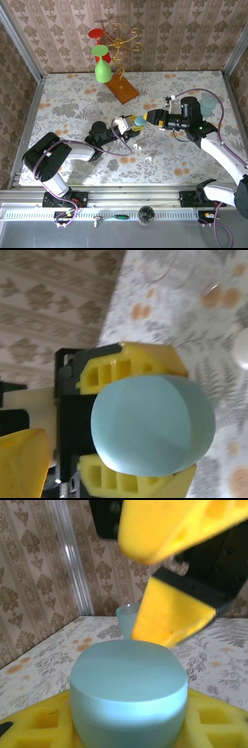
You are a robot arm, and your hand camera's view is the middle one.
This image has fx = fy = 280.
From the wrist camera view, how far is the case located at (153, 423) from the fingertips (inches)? 0.7 inches.
